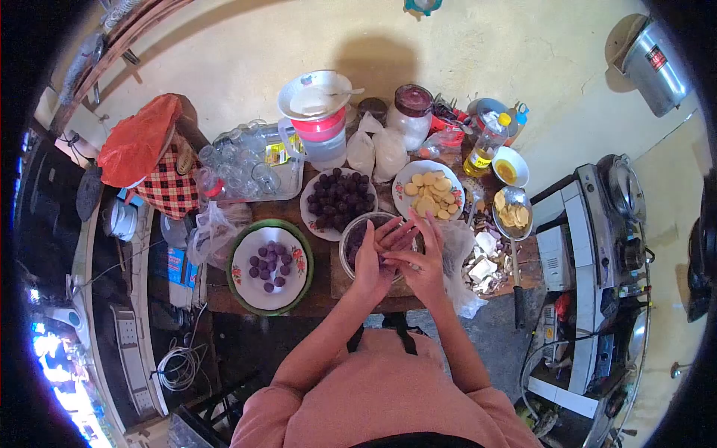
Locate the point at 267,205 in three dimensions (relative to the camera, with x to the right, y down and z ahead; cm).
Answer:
(-31.0, -6.1, 66.1)

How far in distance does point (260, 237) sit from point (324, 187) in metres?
0.224

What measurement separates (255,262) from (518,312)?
65.59 inches

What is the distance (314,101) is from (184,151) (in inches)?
20.43

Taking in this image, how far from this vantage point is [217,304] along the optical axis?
0.563 meters

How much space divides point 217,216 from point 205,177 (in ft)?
0.609

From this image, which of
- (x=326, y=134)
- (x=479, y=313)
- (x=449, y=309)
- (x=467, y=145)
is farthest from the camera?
(x=479, y=313)

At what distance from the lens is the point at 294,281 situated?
1.766ft

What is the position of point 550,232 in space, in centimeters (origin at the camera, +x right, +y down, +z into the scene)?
(127.3, 5.2, 122.6)

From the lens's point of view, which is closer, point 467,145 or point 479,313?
point 467,145

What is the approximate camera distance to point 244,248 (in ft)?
1.832

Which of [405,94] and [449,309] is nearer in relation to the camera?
[449,309]

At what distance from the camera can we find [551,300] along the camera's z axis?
1298mm

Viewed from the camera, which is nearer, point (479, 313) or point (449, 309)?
point (449, 309)

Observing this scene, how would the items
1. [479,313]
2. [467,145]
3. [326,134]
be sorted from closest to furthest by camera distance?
1. [326,134]
2. [467,145]
3. [479,313]

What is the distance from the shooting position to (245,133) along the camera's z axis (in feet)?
2.145

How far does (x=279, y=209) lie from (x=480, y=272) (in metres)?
0.611

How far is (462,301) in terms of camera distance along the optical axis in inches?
20.54

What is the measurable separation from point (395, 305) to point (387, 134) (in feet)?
1.470

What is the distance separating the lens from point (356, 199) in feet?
2.007

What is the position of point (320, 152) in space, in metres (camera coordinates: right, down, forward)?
(-0.128, -0.194, 0.586)

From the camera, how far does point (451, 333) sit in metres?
0.336

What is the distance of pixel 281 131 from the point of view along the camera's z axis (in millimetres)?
505
